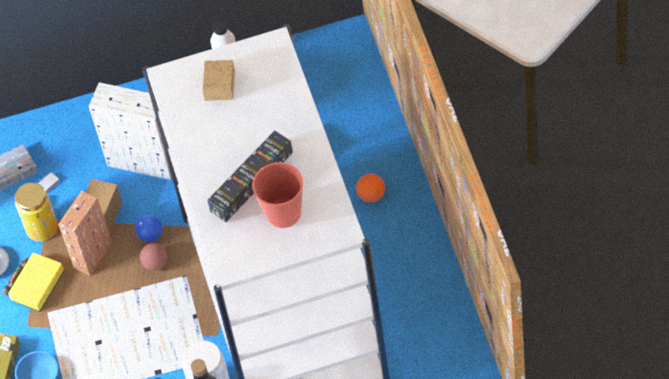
The sponge at (36, 282) is how far from the camera? (Unit: meters) Answer in JSON. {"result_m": 4.94}
Can you tell if point (330, 343) is more than 8 metres away from the camera? Answer in JSON. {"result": false}
Where along the depth axis is the jar at (35, 212), counting from the camera? (Unit: meters) Answer in JSON. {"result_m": 4.93}
Roughly how far is the jar at (35, 212) from the box at (245, 175) in the actual scene? (Unit: meters) Answer in JSON. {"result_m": 0.74}
